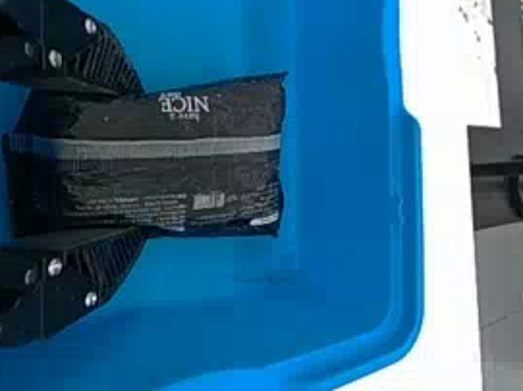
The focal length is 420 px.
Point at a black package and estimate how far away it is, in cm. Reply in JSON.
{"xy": [159, 160], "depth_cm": 16.9}
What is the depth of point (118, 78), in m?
0.164
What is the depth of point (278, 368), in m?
0.164
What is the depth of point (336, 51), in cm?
23.8
